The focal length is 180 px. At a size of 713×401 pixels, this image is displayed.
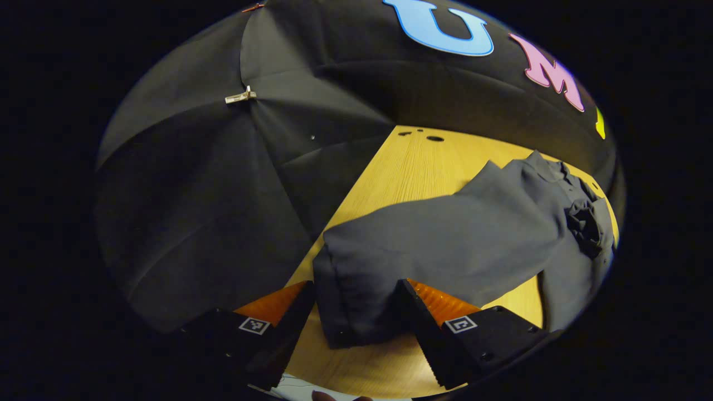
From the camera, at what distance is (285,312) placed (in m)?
0.083

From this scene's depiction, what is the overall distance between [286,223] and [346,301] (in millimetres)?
517

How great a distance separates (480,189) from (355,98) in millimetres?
525

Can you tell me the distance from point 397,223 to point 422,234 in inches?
1.22

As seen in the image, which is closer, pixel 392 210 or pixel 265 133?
pixel 392 210

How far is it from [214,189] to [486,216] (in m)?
0.600

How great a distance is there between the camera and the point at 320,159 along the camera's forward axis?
0.611 meters

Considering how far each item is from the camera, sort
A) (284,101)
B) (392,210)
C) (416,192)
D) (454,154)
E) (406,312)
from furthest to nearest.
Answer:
1. (284,101)
2. (454,154)
3. (416,192)
4. (392,210)
5. (406,312)

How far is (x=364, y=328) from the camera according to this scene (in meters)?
0.107

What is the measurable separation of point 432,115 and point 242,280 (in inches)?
35.51

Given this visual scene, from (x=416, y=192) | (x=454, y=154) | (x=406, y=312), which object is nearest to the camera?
(x=406, y=312)

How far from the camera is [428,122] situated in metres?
0.541

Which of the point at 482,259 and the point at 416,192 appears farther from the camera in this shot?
the point at 416,192

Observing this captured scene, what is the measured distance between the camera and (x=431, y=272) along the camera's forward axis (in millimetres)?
146

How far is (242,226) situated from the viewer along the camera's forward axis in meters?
0.466

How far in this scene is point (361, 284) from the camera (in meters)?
0.141

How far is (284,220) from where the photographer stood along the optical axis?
0.587 meters

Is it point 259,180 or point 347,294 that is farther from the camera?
point 259,180

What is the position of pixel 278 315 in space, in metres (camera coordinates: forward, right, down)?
(0.078, -0.046, 0.074)

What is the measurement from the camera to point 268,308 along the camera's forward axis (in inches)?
3.33

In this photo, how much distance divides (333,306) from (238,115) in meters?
0.574

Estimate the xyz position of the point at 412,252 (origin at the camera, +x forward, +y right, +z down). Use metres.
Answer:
(0.166, 0.056, 0.054)

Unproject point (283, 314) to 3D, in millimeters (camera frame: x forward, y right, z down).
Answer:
(81, -43, 74)
